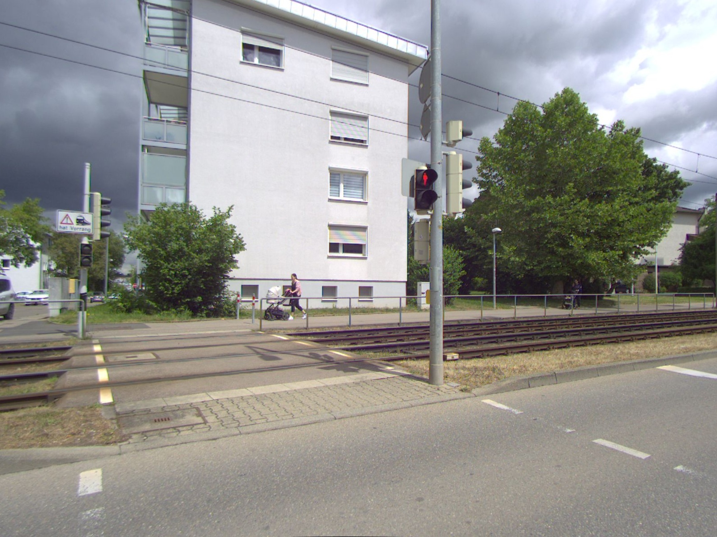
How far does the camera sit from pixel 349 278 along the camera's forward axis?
69.5 ft

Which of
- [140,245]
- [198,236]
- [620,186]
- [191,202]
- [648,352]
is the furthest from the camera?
[620,186]

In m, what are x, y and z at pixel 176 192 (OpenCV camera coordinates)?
(-7.80, -3.14, 18.74)

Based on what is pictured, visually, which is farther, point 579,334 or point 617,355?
point 579,334

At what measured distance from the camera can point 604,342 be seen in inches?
411

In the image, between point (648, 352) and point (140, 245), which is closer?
point (648, 352)

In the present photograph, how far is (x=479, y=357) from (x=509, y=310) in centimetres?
1292

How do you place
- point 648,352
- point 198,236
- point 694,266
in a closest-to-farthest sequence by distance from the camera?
point 648,352
point 198,236
point 694,266

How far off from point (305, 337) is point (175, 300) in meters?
7.05

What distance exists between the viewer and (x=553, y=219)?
2767cm

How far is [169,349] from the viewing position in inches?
328

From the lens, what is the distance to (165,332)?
11.0m

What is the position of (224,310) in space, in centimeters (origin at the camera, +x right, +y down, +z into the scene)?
(-489, 148, 1590)

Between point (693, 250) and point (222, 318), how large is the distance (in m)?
56.6

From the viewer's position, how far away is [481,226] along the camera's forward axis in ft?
107

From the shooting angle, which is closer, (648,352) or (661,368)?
(661,368)

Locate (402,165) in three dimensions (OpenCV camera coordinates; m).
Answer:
(0.60, -1.35, 6.01)

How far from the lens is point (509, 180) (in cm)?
3189

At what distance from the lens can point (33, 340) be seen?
9639mm

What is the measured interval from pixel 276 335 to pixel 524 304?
698 inches

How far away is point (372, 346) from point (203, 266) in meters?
8.05

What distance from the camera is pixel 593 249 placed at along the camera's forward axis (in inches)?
1026

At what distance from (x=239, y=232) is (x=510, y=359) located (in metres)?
14.2
